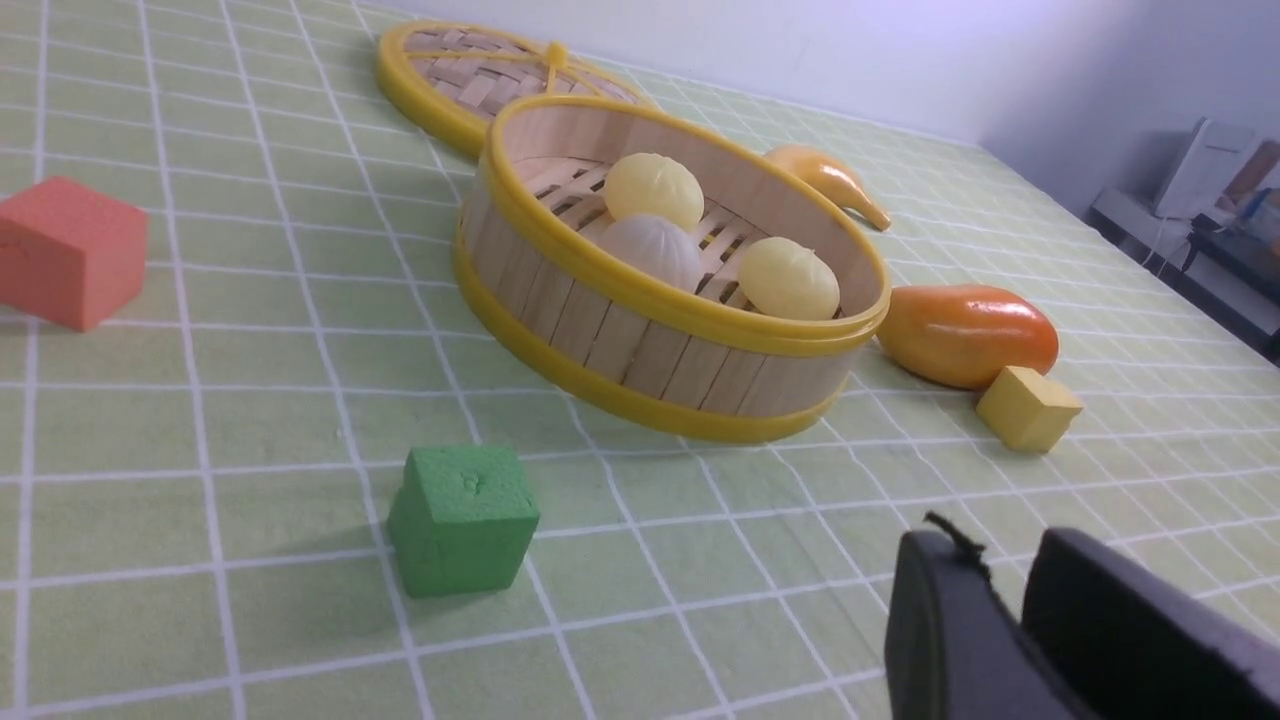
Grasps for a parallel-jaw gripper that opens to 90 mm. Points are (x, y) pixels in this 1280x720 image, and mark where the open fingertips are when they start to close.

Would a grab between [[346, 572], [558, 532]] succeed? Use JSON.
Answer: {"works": true}

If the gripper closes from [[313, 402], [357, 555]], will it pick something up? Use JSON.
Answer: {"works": false, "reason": "slips"}

